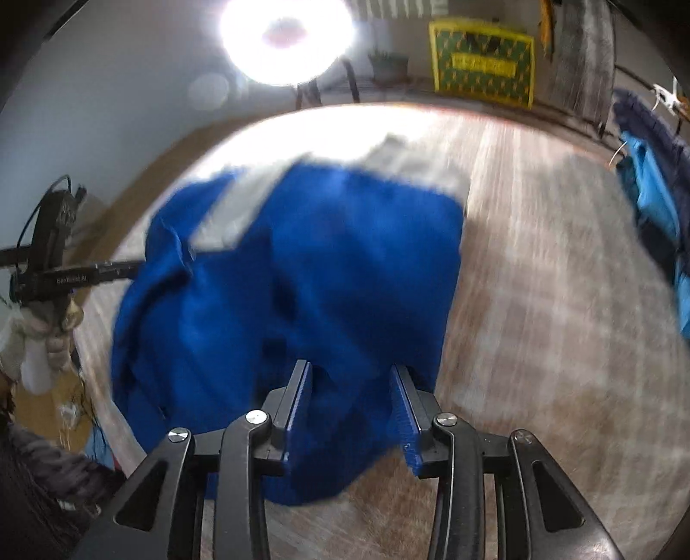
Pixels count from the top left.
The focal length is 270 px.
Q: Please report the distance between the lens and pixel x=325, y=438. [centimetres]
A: 11.5 centimetres.
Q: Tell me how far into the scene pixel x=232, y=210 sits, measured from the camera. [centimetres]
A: 19.6 centimetres.
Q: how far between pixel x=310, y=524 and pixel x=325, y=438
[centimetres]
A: 7.9 centimetres.
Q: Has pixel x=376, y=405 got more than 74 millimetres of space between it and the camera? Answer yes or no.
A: Yes.
